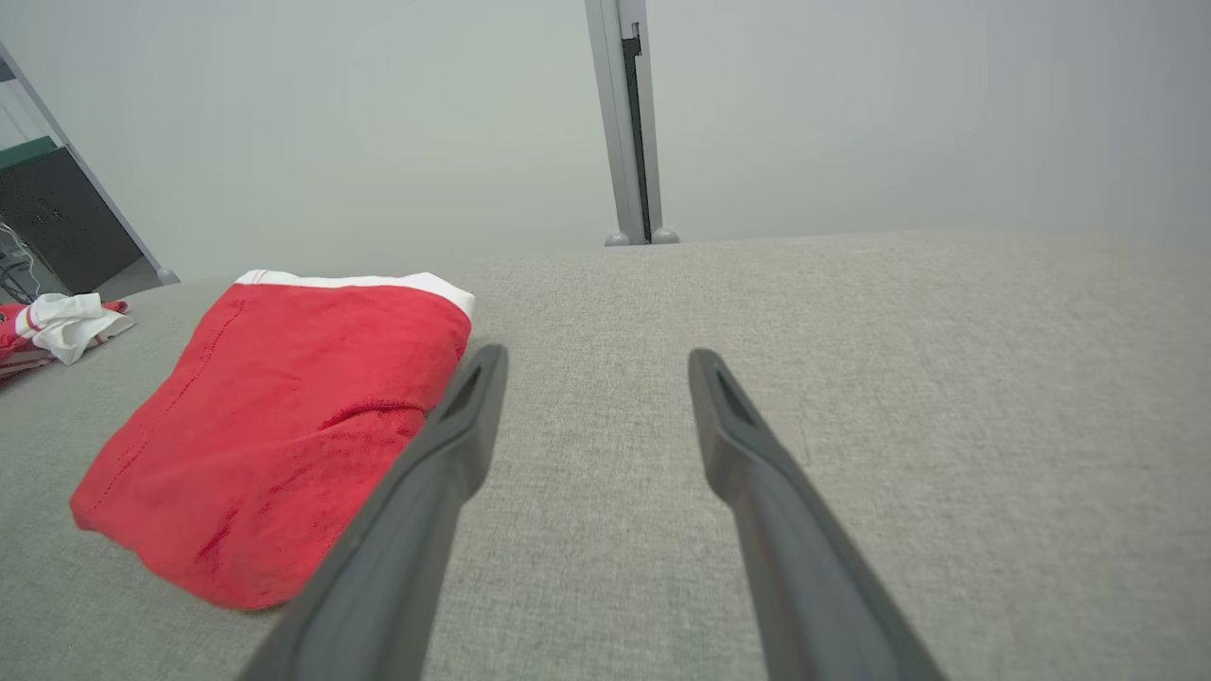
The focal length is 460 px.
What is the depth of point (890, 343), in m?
0.234
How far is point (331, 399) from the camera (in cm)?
19.4
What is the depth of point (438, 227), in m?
0.728
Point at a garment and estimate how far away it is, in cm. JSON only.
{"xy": [233, 476], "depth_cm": 16.9}
